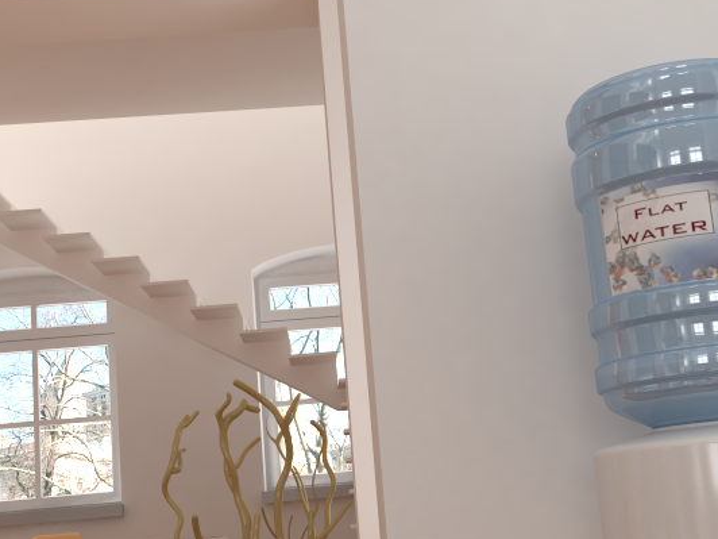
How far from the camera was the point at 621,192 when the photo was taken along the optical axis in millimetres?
1899

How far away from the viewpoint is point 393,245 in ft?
7.38

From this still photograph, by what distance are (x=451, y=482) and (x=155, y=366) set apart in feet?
21.8

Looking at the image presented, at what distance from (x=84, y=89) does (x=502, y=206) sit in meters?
5.32

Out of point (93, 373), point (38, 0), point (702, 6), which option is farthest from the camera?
point (93, 373)

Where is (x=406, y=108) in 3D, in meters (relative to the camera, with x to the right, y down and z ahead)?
(0.09, -0.31, 2.30)

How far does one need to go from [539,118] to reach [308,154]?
6.69 meters

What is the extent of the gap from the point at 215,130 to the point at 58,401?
3170 millimetres

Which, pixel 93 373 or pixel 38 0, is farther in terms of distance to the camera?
pixel 93 373

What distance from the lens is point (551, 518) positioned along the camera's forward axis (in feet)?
7.07

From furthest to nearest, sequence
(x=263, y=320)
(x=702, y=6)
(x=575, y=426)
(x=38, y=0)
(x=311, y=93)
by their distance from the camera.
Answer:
(x=263, y=320) → (x=311, y=93) → (x=38, y=0) → (x=702, y=6) → (x=575, y=426)

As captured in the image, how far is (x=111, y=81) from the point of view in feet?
23.1

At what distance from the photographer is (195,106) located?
24.8ft

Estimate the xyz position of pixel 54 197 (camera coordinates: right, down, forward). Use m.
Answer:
(-2.22, -0.52, 8.82)

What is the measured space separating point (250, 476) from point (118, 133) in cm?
271

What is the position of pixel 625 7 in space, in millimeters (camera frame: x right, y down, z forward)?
(529, -519, 2353)

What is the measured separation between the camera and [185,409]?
8543mm

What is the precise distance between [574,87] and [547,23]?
0.14m

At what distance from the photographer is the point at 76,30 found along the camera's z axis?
530 centimetres

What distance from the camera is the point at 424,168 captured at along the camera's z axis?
2.28 m

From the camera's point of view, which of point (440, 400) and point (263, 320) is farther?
point (263, 320)

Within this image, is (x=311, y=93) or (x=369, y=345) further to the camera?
(x=311, y=93)

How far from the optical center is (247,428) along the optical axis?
336 inches
